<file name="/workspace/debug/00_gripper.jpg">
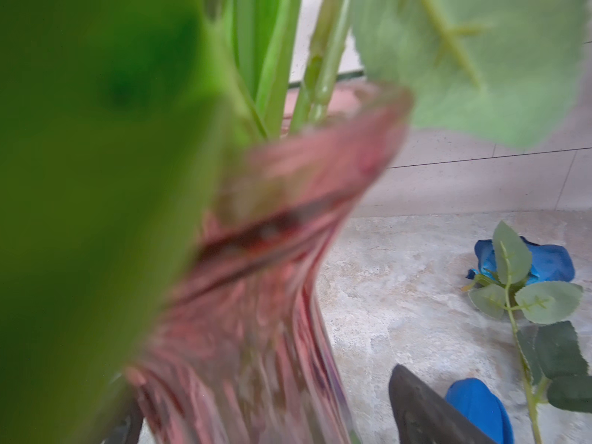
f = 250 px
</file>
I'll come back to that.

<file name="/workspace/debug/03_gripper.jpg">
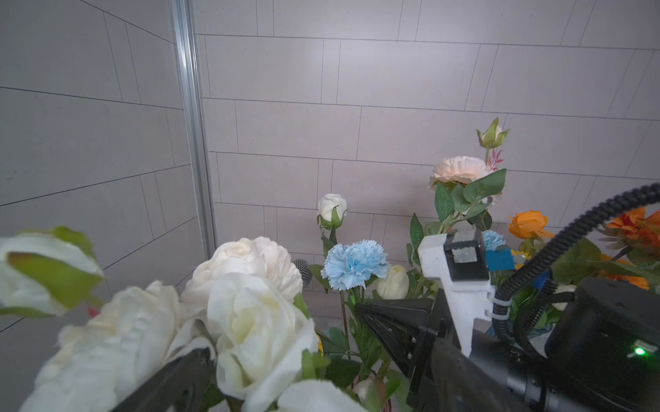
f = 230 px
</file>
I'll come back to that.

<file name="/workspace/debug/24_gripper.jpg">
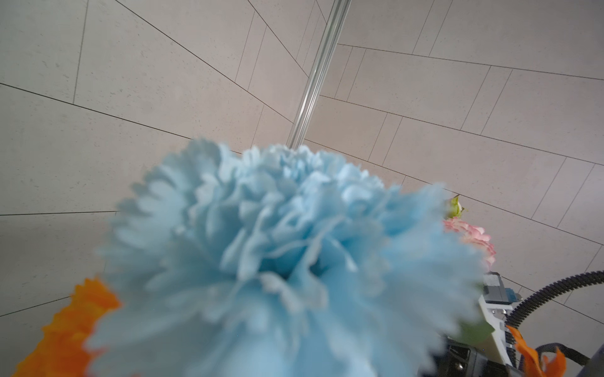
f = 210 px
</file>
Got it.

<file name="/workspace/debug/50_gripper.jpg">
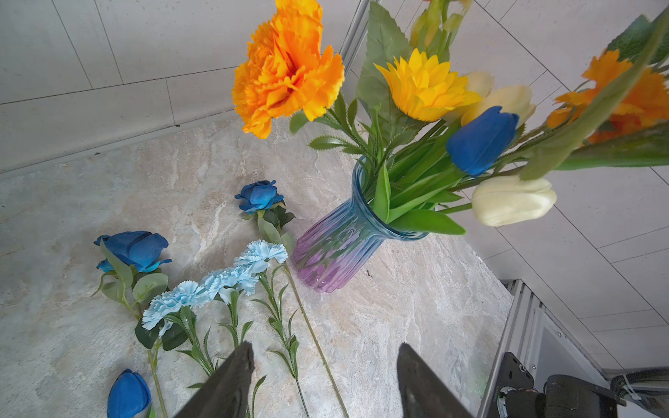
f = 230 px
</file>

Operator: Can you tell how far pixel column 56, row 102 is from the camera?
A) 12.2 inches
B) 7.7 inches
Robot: A
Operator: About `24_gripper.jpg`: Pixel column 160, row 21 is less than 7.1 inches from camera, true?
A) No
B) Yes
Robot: A
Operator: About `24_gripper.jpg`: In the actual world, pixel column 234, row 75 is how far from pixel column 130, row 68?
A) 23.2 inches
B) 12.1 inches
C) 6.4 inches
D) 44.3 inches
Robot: C
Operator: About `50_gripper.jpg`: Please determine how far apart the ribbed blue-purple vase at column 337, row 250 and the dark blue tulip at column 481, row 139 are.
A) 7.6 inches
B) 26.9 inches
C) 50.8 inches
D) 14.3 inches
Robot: A
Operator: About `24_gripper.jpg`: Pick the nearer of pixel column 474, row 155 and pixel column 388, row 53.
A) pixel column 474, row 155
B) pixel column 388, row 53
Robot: A
